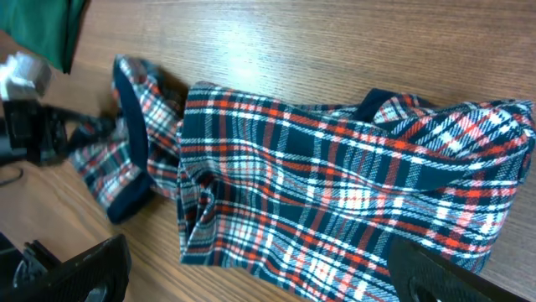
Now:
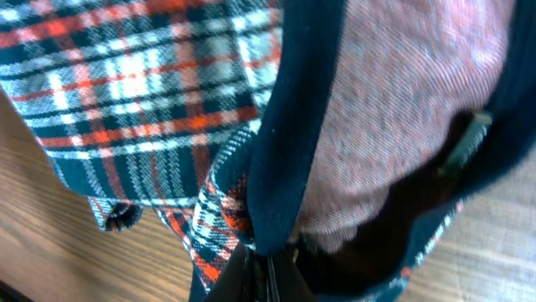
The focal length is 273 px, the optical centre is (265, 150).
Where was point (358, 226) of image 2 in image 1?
out of view
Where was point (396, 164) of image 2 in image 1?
hidden
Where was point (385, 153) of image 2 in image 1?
hidden
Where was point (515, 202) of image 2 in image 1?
out of view
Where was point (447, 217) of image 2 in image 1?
out of view
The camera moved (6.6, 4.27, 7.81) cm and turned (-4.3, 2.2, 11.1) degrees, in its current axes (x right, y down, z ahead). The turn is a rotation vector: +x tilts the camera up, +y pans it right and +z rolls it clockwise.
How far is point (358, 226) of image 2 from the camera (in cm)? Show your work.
In image 1: out of view, so can't triangulate
Estimated depth: about 14.7 cm
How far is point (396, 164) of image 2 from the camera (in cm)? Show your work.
In image 1: hidden, so can't triangulate
Estimated depth: about 13.6 cm
